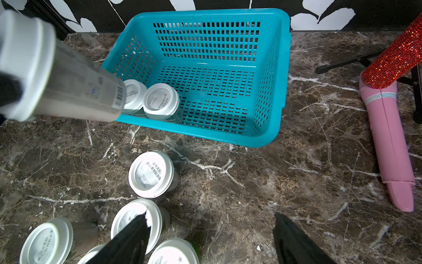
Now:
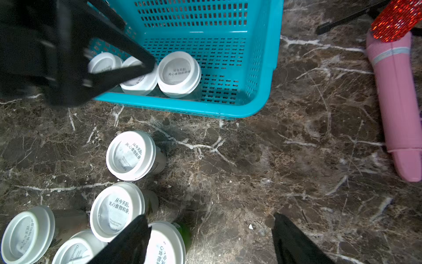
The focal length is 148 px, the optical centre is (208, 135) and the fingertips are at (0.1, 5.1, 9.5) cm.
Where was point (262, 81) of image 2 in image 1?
[273, 117]
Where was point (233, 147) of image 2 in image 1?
[242, 170]
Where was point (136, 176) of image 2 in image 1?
[155, 193]
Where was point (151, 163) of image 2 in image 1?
[169, 182]
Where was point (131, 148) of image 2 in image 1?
[151, 167]
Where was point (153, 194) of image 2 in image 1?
[166, 211]
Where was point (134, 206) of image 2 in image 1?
[153, 223]
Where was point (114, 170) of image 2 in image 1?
[136, 187]
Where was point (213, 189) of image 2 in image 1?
[223, 209]
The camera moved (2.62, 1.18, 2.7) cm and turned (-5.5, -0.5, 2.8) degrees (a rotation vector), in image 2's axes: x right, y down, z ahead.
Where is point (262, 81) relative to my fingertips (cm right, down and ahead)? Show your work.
In image 1: (273, 117)
Lens distortion: small, but non-square pixels can throw off triangulation
Depth by eye ≈ 17.3 cm
Right of the camera ≈ 6.3 cm
Down from the camera ≈ -5.8 cm
From the fingertips = (right, down, depth) - fingertips = (6.3, -5.8, 17.3) - (0.1, 5.1, 9.5) = (6.2, -10.9, 7.8) cm
If I closed now, would that point be between the fingertips? no
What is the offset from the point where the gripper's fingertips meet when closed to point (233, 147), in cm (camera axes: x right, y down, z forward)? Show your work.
In image 1: (242, 170)
Lens distortion: small
Corrected for the turn = (242, 170) rotated by (5.5, 0.5, -2.8) degrees = (244, 154)
Disparity in x = 244 - 233 = 11 px
Pixels from centre = 244 - 208 = 36 px
Depth = (focal length × move right - pixels from centre × move ahead) / disparity = (148 × 2.62 - 36 × 2.7) / 11 = (387.76 - 97.2) / 11 = 290.56 / 11 = 26.4 cm
Right of the camera = (x - centre x) × depth / focal length = (233 - 208) × 26.4 / 148 = 4.5 cm
Down from the camera = (y - centre y) × depth / focal length = (147 - 135) × 26.4 / 148 = 2.1 cm
From the fingertips = (right, down, depth) - fingertips = (4.5, 2.1, 26.4) - (0.1, 5.1, 9.5) = (4.4, -3.0, 16.9) cm
If I closed now, would that point be between the fingertips? no
